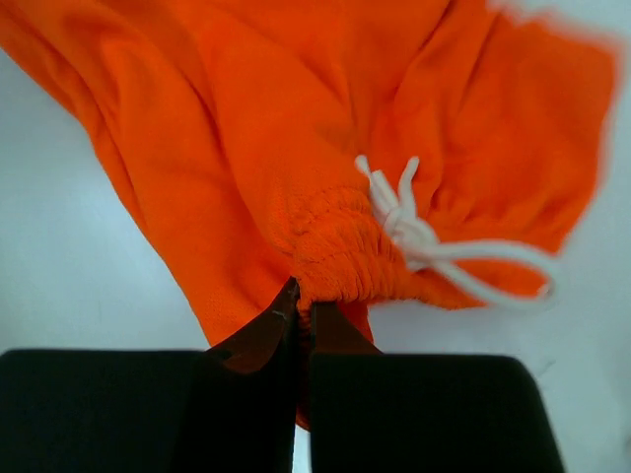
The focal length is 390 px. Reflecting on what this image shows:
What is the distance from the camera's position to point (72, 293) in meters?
0.323

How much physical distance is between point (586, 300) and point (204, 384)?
1.155 feet

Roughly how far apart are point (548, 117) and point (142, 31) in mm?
279

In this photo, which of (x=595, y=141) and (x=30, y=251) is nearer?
(x=595, y=141)

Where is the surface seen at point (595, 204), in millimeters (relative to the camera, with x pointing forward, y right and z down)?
(302, 214, -23)

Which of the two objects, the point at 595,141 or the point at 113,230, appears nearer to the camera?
the point at 595,141

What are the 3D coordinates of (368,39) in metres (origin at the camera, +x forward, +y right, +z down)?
(0.255, 0.029, -0.128)

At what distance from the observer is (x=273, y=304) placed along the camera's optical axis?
11.1 centimetres

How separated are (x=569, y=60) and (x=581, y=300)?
0.181 metres

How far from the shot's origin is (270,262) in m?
0.232

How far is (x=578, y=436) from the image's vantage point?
0.313 metres

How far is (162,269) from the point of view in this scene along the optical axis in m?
0.318

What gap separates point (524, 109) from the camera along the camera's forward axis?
10.36 inches

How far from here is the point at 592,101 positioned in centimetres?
25.1

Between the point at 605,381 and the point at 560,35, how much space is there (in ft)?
0.877

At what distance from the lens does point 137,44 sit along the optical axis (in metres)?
0.252
